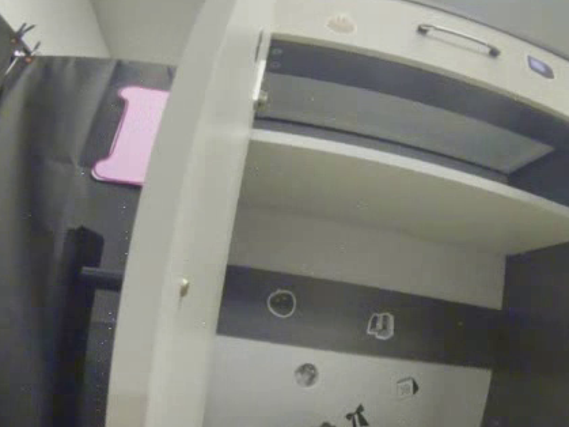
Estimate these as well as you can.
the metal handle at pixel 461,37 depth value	54.1 cm
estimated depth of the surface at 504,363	63.1 cm
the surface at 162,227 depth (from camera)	14.1 cm
